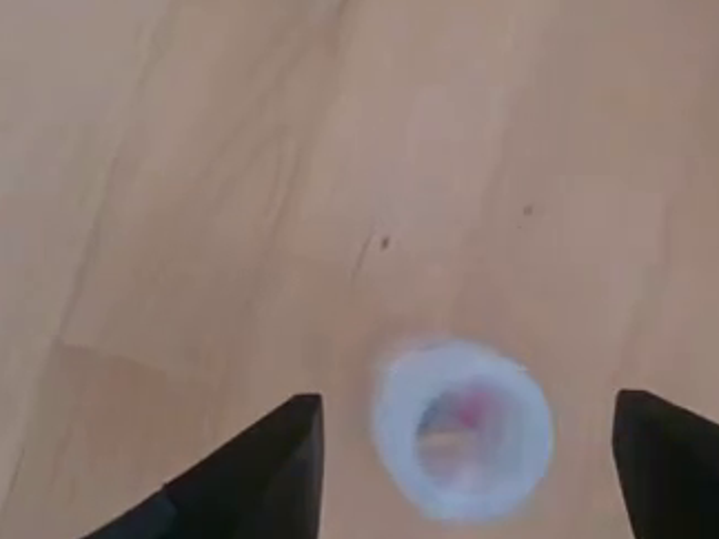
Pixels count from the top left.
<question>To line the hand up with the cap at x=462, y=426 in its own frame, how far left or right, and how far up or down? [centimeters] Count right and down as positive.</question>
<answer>(0.1, 4.0)</answer>
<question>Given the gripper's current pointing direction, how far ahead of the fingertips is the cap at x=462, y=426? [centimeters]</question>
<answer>7.0</answer>
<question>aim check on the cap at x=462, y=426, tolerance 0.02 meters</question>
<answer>no</answer>
